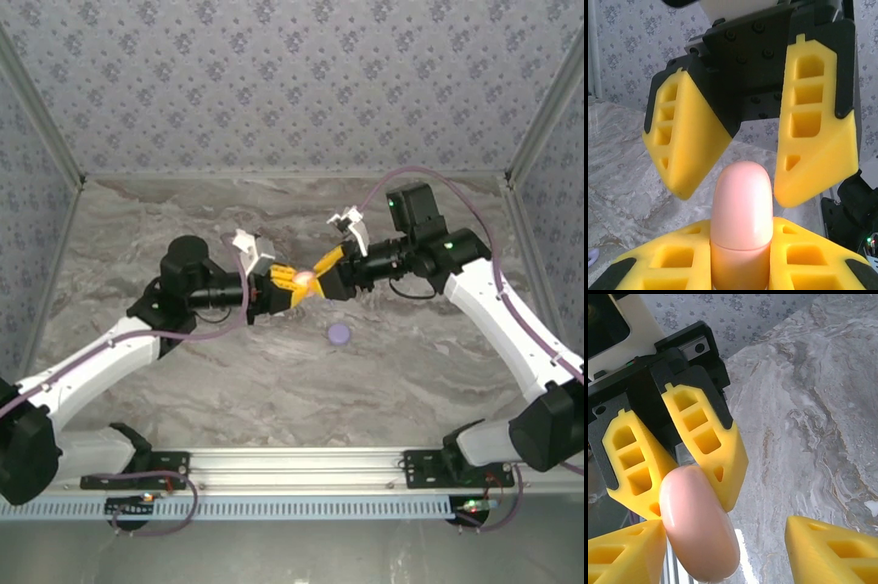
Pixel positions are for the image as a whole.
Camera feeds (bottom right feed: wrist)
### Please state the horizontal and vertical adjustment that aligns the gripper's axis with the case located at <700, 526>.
Left 0.3 inches, then up 0.4 inches.

